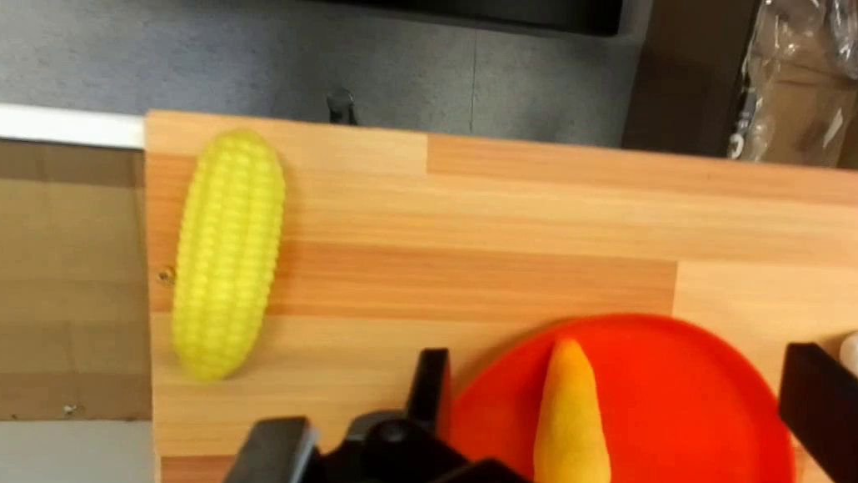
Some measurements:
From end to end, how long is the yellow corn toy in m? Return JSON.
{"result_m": 0.094}

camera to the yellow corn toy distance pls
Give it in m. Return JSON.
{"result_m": 0.218}

